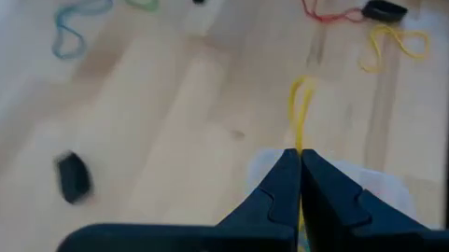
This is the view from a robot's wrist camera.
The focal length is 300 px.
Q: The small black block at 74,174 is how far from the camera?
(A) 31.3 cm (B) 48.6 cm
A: A
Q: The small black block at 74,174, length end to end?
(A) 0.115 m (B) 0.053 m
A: B
